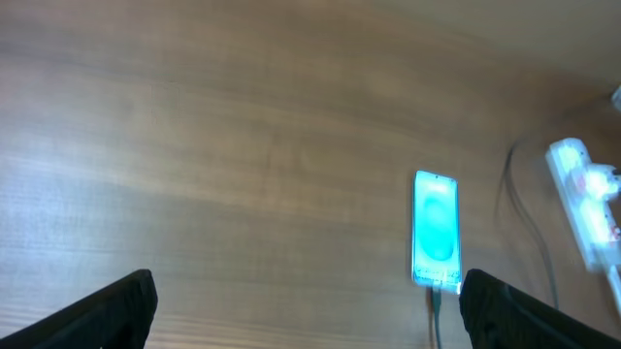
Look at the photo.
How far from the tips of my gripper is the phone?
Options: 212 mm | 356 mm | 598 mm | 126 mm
356 mm
